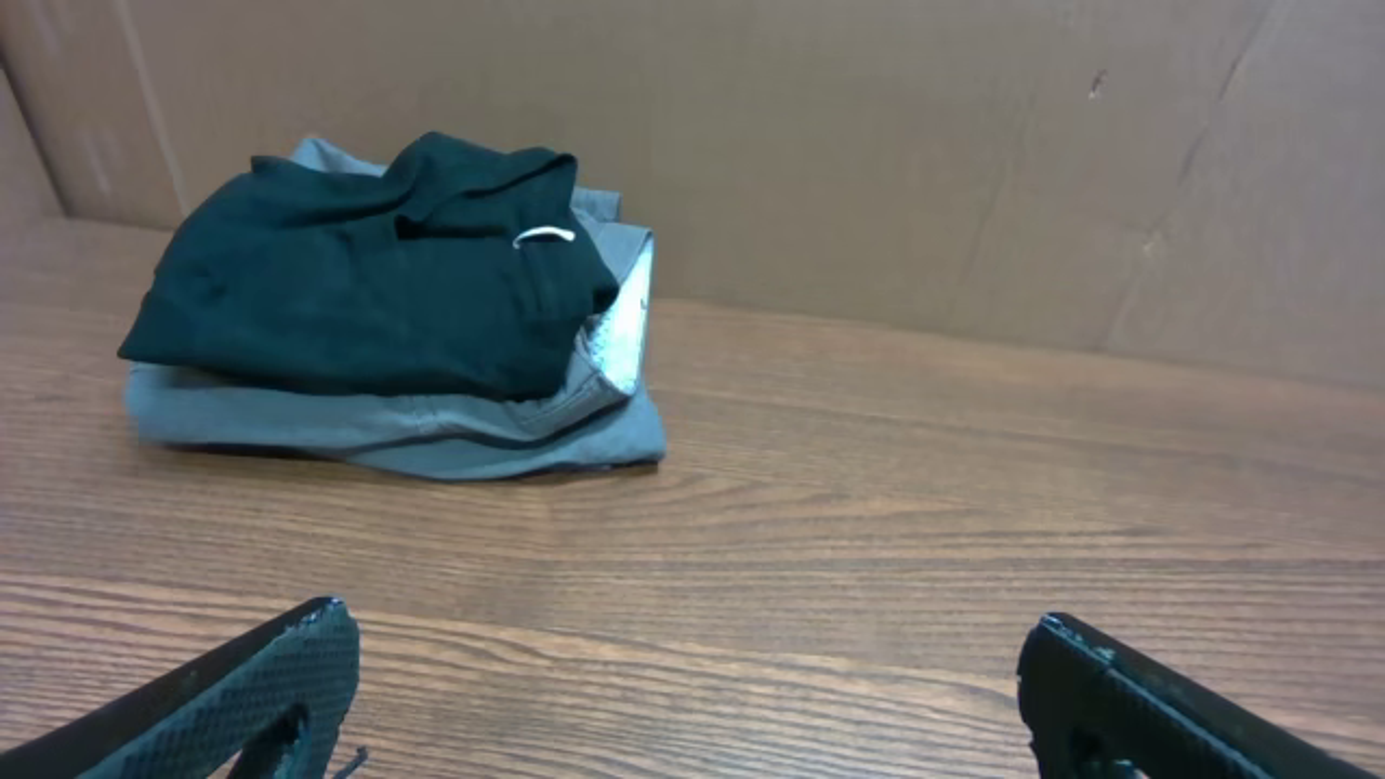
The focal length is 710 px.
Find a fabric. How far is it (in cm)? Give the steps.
Position in the image: (349, 282)
Edges: (164, 256), (610, 271)
Apparent span = sqrt((610 - 164)^2 + (271 - 256)^2) = 446 px
Real span ≈ 21.9 cm
Distance = focal length * real span / apparent span = 710 * 21.9 / 446 = 34.9 cm
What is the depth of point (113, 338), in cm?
44.7
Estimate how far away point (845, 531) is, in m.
0.379
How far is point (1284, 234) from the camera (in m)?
0.576
